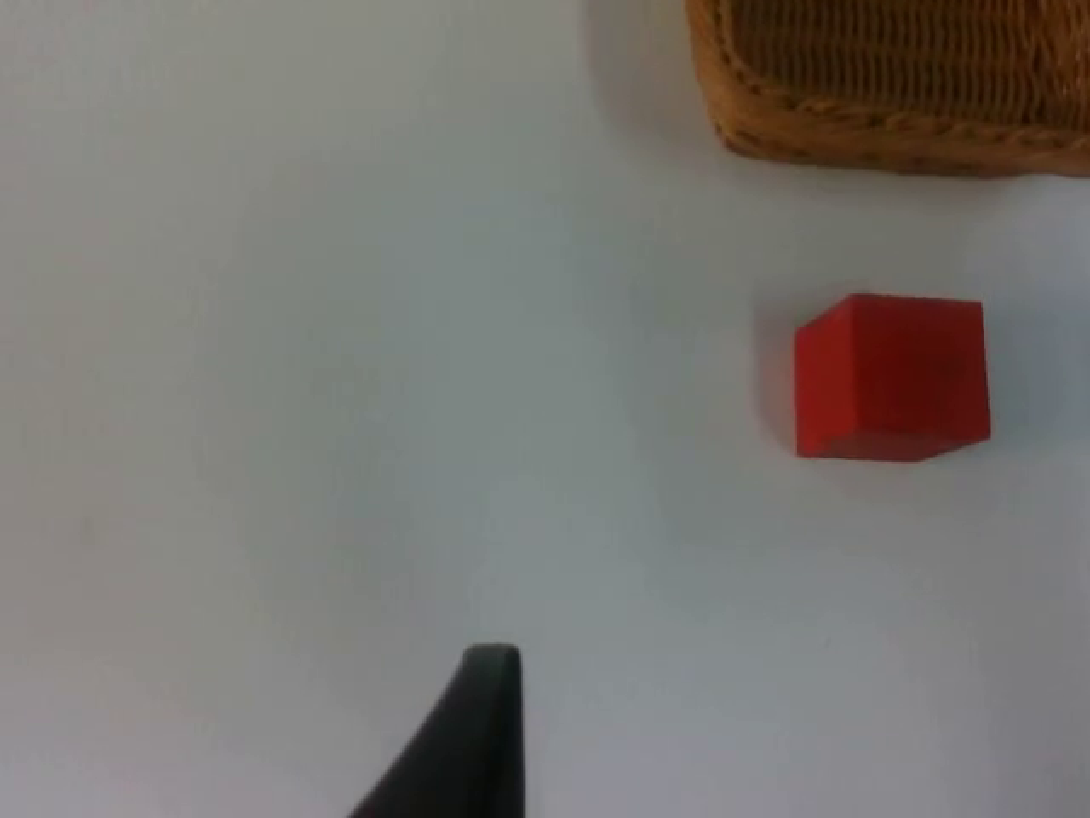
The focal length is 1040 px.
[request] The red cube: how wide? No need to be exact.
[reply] Looks like 7 centimeters.
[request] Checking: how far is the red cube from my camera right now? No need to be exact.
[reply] 35 centimeters.
